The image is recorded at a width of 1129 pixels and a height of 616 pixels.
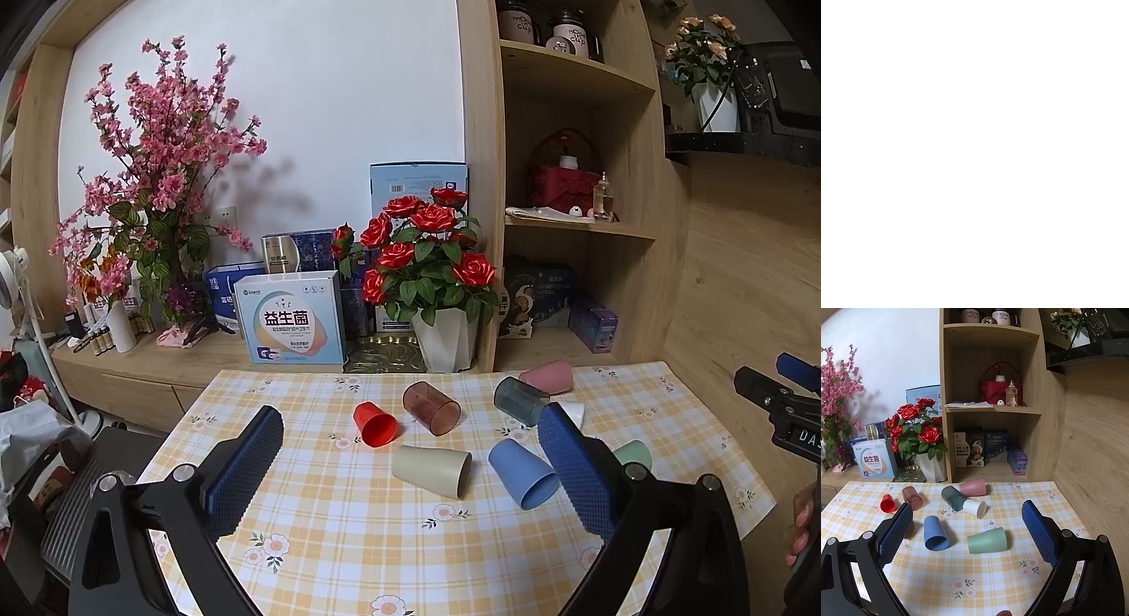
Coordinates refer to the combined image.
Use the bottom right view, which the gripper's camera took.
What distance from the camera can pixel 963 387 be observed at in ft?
2.722

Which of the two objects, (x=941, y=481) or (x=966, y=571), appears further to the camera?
(x=941, y=481)

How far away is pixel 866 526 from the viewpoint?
0.415 metres

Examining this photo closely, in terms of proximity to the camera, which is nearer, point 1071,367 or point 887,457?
point 1071,367

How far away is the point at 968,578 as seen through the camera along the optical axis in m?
0.296

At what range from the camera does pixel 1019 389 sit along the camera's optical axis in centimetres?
73.5

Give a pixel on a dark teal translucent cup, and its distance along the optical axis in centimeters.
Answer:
[954,498], 52.0 centimeters

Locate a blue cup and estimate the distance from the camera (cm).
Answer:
(934,533), 36.2 cm

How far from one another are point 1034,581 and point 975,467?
72.4 centimetres

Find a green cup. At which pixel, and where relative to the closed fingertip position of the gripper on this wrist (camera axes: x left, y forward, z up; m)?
(987, 540), offset (-0.044, 0.230, -0.173)

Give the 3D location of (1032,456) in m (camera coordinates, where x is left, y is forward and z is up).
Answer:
(-0.297, 0.724, 0.029)

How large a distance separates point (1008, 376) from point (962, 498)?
2.434 ft

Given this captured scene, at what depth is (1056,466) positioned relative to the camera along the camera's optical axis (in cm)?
68.7

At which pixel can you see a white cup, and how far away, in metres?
[975,508], 0.484 metres

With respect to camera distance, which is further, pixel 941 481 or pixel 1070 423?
pixel 941 481

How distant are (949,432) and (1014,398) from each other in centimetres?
34.5

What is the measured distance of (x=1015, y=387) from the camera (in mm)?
713

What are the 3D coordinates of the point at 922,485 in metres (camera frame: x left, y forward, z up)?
(0.259, 0.690, -0.119)

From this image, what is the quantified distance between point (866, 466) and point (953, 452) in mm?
575

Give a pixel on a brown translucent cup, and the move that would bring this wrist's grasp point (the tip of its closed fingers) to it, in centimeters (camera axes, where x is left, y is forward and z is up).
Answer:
[912,498], offset (23.2, 38.7, -10.0)

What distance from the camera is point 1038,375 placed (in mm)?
540

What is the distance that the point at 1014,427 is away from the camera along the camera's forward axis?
962 mm

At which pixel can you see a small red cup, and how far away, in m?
[888,502], 0.523 m
